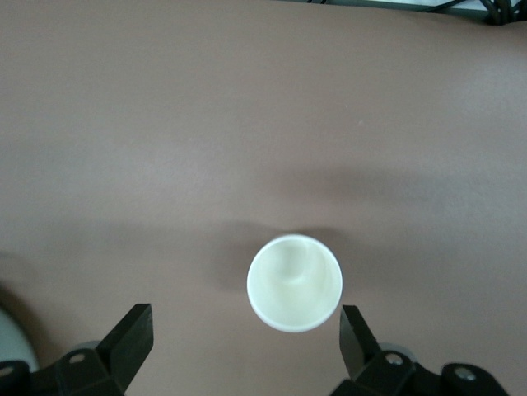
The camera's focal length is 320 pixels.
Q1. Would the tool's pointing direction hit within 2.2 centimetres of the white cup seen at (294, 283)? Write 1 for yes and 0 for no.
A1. 0

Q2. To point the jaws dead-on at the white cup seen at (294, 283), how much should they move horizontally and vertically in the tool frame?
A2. 4.0 centimetres to the right and 3.9 centimetres down

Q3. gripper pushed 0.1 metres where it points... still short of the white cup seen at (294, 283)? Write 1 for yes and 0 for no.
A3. 1

